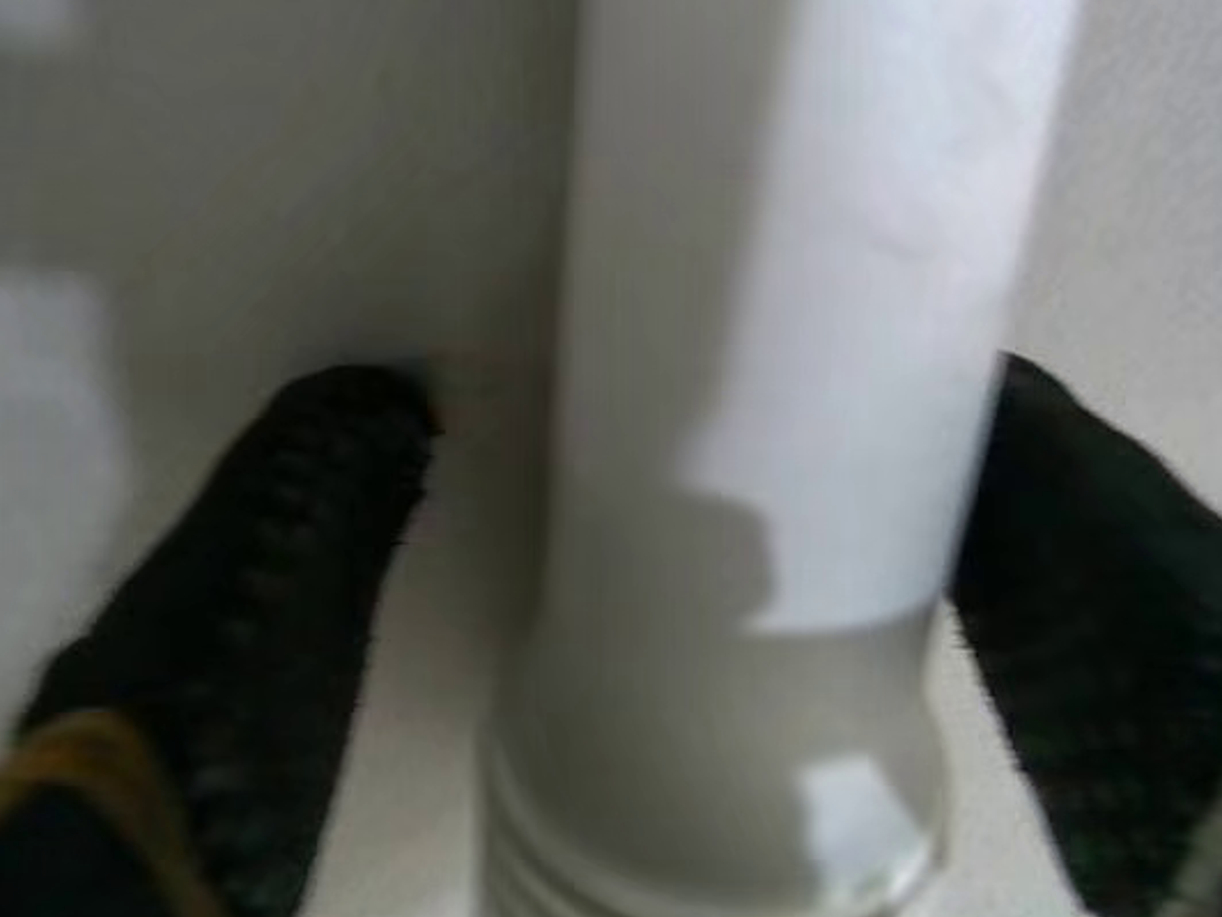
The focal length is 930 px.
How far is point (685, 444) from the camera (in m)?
0.07
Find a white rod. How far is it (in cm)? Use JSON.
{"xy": [832, 14], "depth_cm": 5.8}
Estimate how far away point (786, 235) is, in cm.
6.3
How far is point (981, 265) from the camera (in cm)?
6.8
